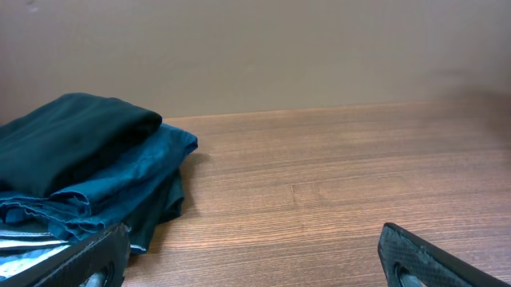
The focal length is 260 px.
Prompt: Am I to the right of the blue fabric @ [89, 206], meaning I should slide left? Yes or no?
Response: Yes.

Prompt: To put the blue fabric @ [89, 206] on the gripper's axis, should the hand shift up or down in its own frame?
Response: Down.

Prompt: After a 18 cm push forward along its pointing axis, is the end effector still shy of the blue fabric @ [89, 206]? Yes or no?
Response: No.

